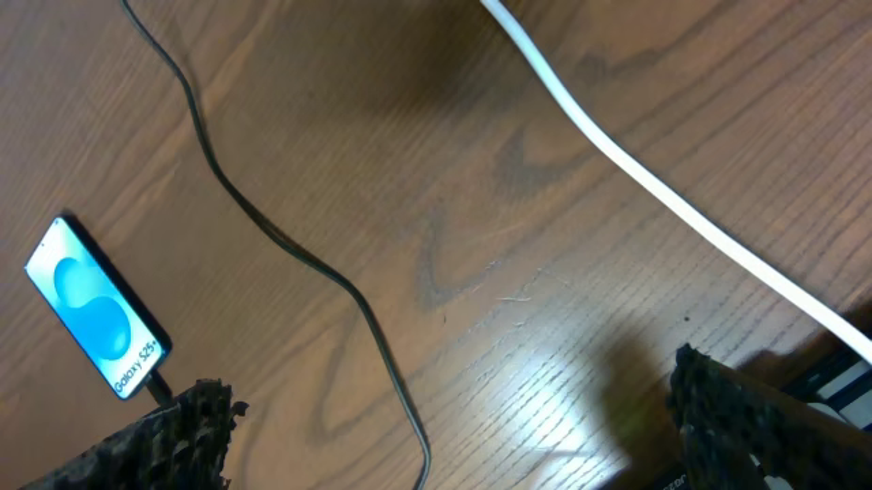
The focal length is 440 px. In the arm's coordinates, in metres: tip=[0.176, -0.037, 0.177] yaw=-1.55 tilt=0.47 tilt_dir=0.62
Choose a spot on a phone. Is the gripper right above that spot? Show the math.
Phone: at (113, 327)
Spot straight below the gripper: (517, 287)
Gap right in the picture ≈ -0.328 m
Gap up in the picture ≈ -0.048 m
Picture right, in the arm's axes = (cos(yaw), sin(yaw)) = (cos(-1.55), sin(-1.55)) = (0.021, -1.000)
Picture up, in the arm's axes = (-sin(yaw), cos(yaw)) = (1.000, 0.021)
Move = gap right × picture right + gap up × picture up = -0.328 × (0.021, -1.000) + (-0.048) × (1.000, 0.021) = (-0.055, 0.327) m
Target = tip + move = (0.176, -0.037) + (-0.055, 0.327) = (0.121, 0.290) m
Length of the move = √((-0.055)² + 0.327²) = 0.332 m
Lined up (within 0.02 m)? 0.332 ≥ 0.02, so no
